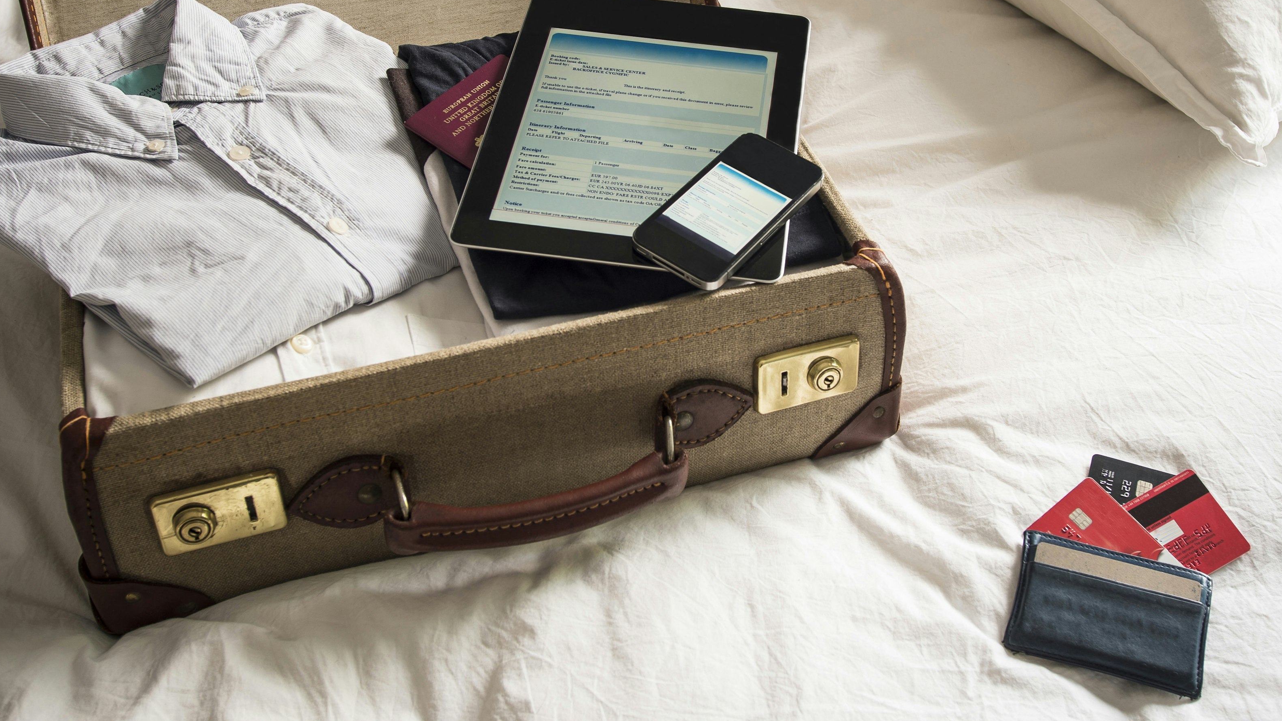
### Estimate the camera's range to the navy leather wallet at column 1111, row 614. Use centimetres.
59.0

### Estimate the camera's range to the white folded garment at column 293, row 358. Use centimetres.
62.7

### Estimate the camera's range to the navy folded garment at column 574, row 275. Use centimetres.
66.7

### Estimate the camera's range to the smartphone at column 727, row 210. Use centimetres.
64.6

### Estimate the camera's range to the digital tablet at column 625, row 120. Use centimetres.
72.6

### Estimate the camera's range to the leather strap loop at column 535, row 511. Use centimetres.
58.3

